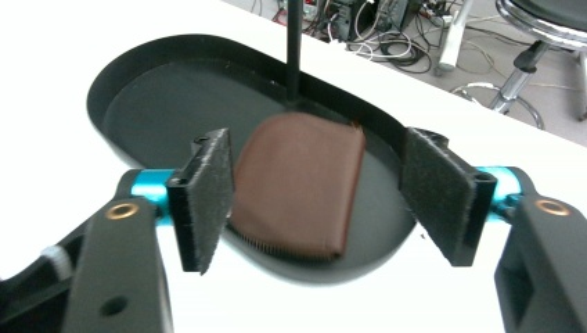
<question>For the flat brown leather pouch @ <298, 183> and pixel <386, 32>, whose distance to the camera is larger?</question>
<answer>Pixel <386, 32>, it's more distant.</answer>
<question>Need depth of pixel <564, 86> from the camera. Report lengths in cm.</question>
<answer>Approximately 129.7 cm.</answer>
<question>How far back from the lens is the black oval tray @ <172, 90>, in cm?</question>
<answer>That's 29.2 cm.</answer>
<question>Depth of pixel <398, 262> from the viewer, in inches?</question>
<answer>Maybe 7.8 in.</answer>
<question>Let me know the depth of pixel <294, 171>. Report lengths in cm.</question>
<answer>Its depth is about 20.9 cm.</answer>
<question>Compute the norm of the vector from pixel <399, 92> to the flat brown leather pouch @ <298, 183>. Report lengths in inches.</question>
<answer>It's about 7.5 in.</answer>
